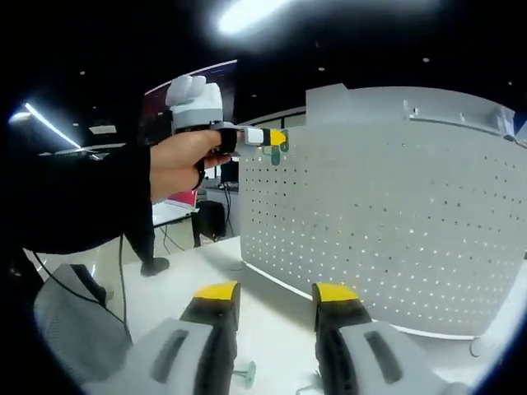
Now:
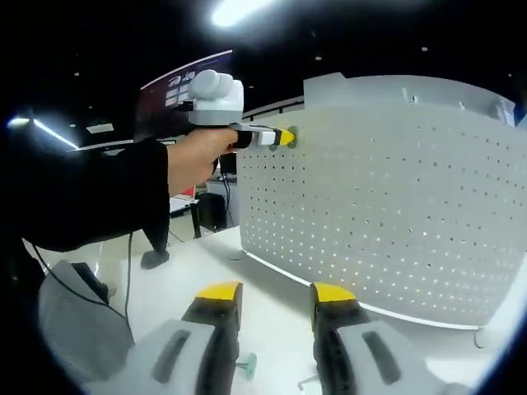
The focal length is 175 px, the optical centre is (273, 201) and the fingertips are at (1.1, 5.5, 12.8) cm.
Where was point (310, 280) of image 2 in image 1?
[311, 285]
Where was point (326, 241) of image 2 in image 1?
[325, 255]
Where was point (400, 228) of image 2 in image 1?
[398, 244]
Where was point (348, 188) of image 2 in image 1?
[347, 202]
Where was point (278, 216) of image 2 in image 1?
[278, 229]
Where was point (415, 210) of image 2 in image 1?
[412, 226]
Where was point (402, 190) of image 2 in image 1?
[400, 206]
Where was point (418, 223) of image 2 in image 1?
[415, 239]
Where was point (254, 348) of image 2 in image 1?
[254, 357]
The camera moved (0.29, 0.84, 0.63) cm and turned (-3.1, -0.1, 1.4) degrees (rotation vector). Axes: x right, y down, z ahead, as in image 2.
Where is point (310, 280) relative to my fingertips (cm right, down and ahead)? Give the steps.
Match in image 1: (311, 285)
Lens distortion: small
With the camera's turn undone = (311, 285) rotated by (3.1, 0.1, -1.4) degrees = (312, 273)
Disparity in y = 273 - 280 = -7 px, too small to triangulate
Depth by eye ≈ 35.4 cm
Right of the camera ≈ 8.2 cm
Down from the camera ≈ 17.4 cm
Offset = (right, down, depth) - fingertips = (8.2, 17.4, 35.4) - (1.1, 5.5, 12.8) = (7.1, 11.9, 22.6) cm
Between the fingers? no
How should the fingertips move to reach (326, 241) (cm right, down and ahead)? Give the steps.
Match in image 1: (325, 255)
Lens distortion: small
With the camera's turn undone = (325, 255) rotated by (3.1, 0.1, -1.4) degrees = (326, 244)
Disparity in y = 244 - 241 = 3 px, too small to triangulate
Depth by eye ≈ 31.4 cm
Right of the camera ≈ 10.0 cm
Down from the camera ≈ 7.5 cm
Offset = (right, down, depth) - fingertips = (10.0, 7.5, 31.4) - (1.1, 5.5, 12.8) = (8.9, 2.0, 18.6) cm
Between the fingers? no
